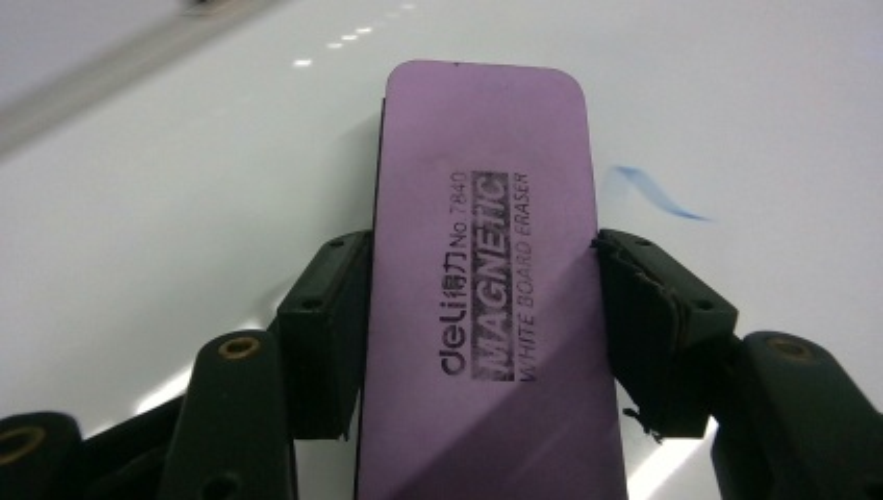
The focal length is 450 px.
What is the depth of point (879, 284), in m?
0.13
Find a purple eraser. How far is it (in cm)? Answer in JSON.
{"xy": [492, 426], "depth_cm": 7.9}
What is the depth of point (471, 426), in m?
0.08
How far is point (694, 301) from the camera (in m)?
0.07
